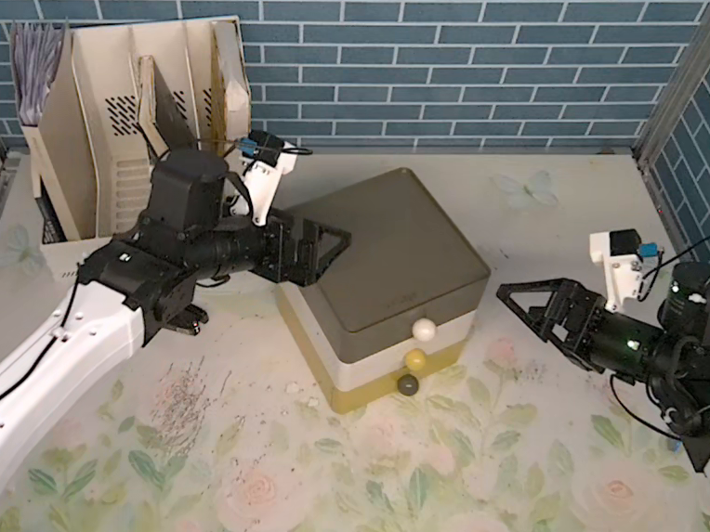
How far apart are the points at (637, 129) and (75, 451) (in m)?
1.082
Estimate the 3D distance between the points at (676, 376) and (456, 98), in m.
0.682
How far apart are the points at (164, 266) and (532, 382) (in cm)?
60.7
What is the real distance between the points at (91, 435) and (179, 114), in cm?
53.5
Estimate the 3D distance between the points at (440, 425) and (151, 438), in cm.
38.3
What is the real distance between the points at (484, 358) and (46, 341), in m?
0.669
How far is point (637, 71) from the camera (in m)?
1.138
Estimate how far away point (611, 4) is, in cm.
105.0
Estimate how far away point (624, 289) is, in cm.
70.2
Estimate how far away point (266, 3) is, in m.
1.035
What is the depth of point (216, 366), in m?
0.971
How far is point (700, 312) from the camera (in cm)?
59.1
